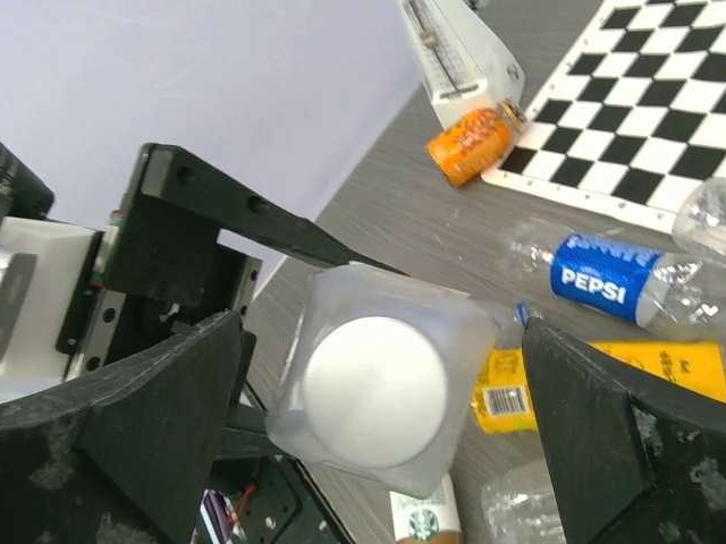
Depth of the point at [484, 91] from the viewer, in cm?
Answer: 56.8 centimetres.
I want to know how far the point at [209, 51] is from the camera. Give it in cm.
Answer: 67.2 centimetres.
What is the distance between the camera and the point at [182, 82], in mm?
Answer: 667 millimetres.
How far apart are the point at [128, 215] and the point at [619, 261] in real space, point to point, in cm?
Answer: 33.6 centimetres.
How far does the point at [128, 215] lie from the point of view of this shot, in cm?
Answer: 19.4 centimetres.
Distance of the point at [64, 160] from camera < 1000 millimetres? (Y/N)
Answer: Y.
